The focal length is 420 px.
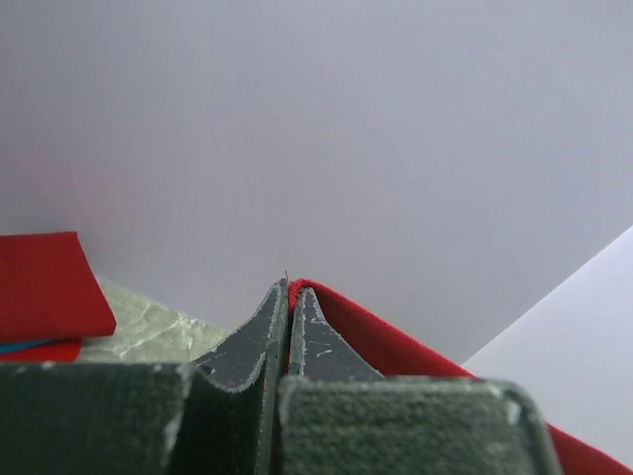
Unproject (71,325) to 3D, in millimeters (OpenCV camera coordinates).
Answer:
(-371, 133, 625)

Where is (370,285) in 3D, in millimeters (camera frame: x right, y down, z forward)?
(119, 107, 937)

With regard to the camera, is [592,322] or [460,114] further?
[592,322]

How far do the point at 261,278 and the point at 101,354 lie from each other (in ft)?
1.081

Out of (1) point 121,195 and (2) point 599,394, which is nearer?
(1) point 121,195

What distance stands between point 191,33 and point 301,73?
17.4 cm

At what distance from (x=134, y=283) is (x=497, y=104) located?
76.9 cm

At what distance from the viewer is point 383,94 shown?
0.707 metres

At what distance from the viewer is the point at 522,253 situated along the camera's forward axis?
3.085 feet

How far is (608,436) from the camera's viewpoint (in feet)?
2.624

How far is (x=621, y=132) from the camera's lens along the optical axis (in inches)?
31.31

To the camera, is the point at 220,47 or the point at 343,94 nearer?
the point at 220,47

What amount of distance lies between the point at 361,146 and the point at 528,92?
30.2 centimetres

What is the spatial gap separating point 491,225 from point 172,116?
0.660 metres

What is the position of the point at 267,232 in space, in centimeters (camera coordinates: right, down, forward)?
(-9.7, -0.9, 82.9)

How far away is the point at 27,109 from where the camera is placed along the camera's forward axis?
0.648m

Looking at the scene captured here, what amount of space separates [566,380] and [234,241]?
771 millimetres

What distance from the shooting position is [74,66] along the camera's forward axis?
0.626 metres

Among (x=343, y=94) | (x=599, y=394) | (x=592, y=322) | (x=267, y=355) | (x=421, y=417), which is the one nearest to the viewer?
(x=421, y=417)

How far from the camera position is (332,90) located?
0.695 meters

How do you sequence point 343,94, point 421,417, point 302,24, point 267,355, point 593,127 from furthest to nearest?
point 593,127
point 343,94
point 302,24
point 267,355
point 421,417

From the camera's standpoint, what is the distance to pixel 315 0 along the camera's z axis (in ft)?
2.026

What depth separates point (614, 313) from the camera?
2.918 ft
